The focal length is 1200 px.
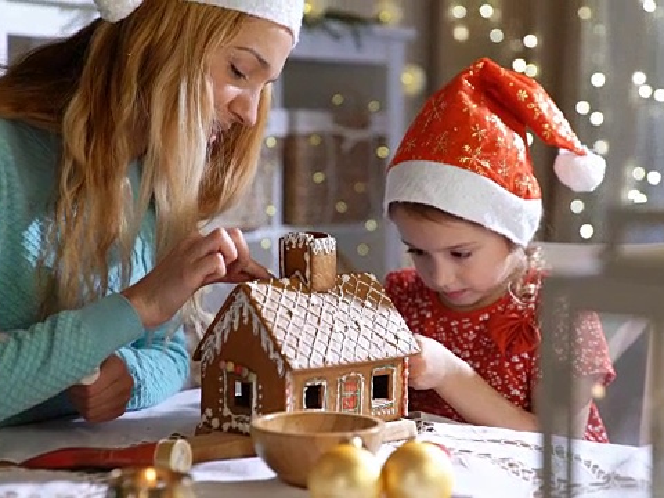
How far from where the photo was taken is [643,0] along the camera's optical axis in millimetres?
3035

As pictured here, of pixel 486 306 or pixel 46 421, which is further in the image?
pixel 486 306

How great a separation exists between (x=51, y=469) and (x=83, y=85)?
23.4 inches

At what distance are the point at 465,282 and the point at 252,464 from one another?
76 centimetres

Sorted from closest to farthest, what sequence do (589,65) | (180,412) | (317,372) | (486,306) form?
(317,372)
(180,412)
(486,306)
(589,65)

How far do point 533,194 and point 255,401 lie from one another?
78 centimetres

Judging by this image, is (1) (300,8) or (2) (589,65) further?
(2) (589,65)

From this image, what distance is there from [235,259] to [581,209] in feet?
6.05

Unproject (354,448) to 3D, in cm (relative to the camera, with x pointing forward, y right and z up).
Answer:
(102, 2, -17)

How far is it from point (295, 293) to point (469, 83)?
0.67 m

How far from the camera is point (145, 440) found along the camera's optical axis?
1.37 m

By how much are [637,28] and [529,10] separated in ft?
1.13

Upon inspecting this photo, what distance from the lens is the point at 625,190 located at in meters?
3.08

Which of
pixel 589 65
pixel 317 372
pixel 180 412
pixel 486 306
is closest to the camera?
pixel 317 372

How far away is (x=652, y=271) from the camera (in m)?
0.76

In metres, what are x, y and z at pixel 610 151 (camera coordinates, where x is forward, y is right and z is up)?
(3.07, 0.72, 0.25)

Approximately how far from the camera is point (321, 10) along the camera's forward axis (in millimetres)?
3189

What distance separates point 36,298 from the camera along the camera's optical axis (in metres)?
1.54

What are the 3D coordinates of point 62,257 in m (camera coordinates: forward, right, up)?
(1.52, -0.34, -0.01)

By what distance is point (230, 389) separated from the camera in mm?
1358

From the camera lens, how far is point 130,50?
160 cm

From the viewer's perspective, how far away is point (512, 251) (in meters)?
1.95

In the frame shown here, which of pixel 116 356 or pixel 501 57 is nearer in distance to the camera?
pixel 116 356
